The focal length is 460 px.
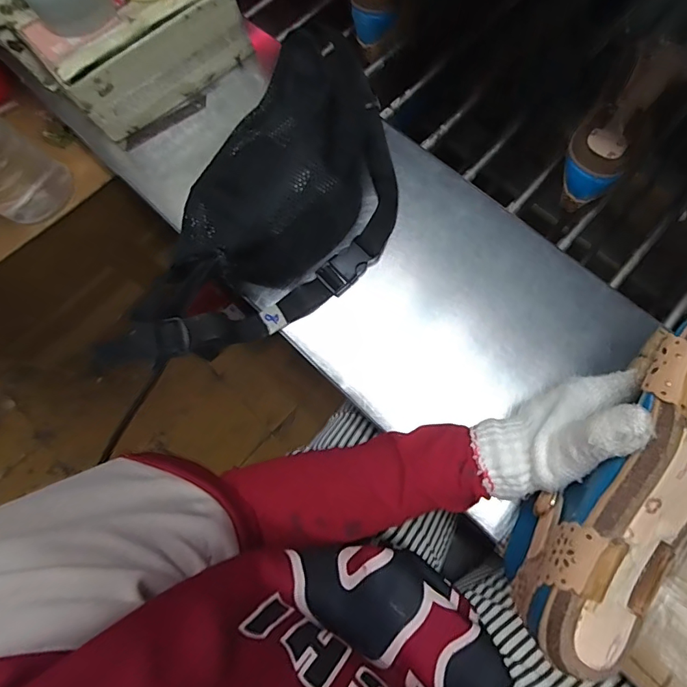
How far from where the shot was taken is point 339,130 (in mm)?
391

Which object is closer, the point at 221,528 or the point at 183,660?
the point at 183,660

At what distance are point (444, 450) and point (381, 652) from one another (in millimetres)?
139

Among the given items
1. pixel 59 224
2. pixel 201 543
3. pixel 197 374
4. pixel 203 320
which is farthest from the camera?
pixel 197 374

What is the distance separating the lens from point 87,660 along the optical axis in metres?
0.185

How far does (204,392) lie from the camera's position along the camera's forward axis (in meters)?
1.287

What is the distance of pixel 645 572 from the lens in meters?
0.268

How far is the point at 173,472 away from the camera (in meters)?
0.355

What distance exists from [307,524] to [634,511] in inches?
8.17

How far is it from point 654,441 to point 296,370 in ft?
3.414

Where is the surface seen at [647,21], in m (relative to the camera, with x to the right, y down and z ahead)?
(0.604, -0.642, 0.783)

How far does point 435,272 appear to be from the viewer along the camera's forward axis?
428 millimetres

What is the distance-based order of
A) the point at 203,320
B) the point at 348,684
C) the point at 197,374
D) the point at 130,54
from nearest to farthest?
the point at 348,684, the point at 203,320, the point at 130,54, the point at 197,374

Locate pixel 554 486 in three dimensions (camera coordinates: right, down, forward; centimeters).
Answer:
(14.1, 9.2, 30.7)

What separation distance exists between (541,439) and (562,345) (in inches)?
4.95

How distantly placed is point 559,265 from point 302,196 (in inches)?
9.64

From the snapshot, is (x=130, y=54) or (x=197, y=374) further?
(x=197, y=374)

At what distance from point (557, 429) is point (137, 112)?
51.2cm

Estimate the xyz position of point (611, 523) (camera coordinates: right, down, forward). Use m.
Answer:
(0.152, 0.099, 0.261)

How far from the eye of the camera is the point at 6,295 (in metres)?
0.653

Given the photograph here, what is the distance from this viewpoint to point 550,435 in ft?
0.994

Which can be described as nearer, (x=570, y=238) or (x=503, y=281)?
(x=503, y=281)

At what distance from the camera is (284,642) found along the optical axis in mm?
243
